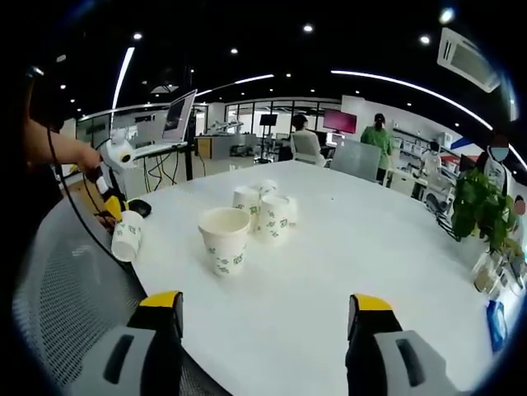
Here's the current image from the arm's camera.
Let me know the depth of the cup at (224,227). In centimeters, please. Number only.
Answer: 25.7
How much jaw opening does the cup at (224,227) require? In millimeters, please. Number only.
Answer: 57
